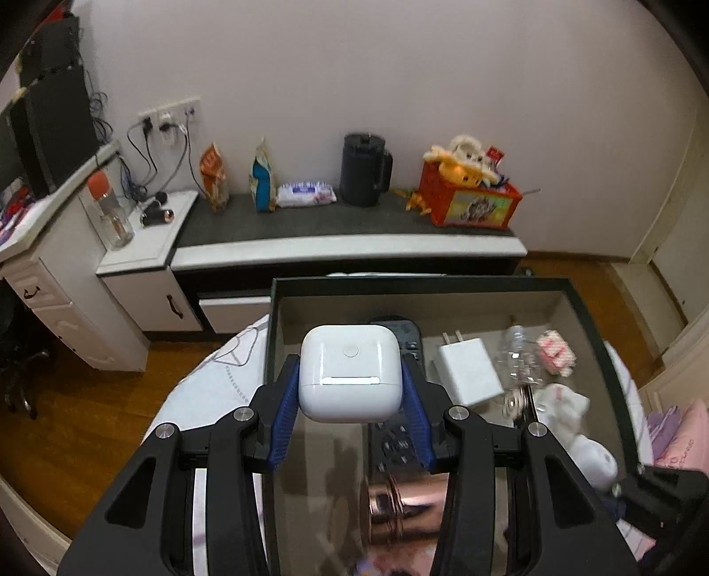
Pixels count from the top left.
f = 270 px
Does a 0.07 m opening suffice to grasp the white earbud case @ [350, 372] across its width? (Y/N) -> Y
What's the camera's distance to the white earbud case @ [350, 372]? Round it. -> 10 cm
